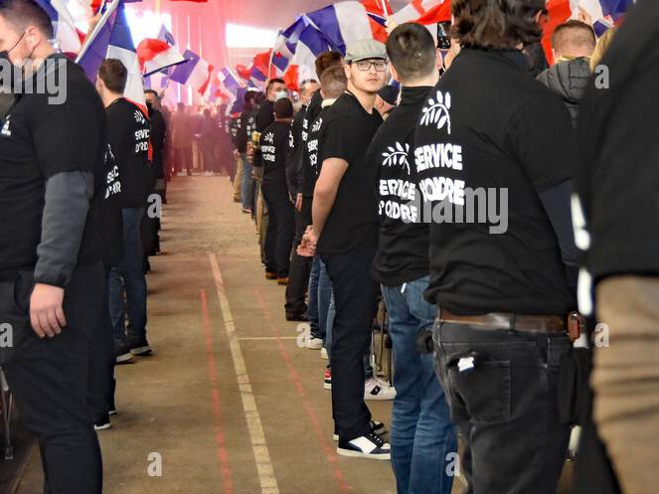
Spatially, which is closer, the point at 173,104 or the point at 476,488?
the point at 476,488

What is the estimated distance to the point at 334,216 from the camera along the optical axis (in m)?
5.86

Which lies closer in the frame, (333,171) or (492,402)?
(492,402)

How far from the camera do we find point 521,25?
10.1 ft

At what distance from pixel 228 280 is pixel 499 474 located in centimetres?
988

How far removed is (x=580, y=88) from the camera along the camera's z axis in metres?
4.91

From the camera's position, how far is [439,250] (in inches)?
126

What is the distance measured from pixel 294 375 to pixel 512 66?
5.23 m

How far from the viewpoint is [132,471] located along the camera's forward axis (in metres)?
6.00

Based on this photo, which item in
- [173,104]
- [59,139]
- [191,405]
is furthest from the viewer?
[173,104]

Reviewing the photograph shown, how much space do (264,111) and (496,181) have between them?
34.6 feet

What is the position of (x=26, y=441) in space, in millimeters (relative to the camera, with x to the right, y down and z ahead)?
(-1679, 1088, 6595)

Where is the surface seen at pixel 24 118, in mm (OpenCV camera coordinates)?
(-1077, -456, 4211)

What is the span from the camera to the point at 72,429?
432cm

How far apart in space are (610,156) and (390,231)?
3.50 metres

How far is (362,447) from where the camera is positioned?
19.9 feet

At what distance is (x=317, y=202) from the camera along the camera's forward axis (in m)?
5.87

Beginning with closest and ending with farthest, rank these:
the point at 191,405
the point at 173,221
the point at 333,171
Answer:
the point at 333,171
the point at 191,405
the point at 173,221

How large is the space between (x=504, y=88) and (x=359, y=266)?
9.43 ft

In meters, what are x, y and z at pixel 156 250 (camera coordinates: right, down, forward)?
(-2.10, 0.05, 14.35)

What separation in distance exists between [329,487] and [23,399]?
1868 mm

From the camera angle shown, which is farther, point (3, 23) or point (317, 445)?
point (317, 445)

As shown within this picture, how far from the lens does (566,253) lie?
294 cm
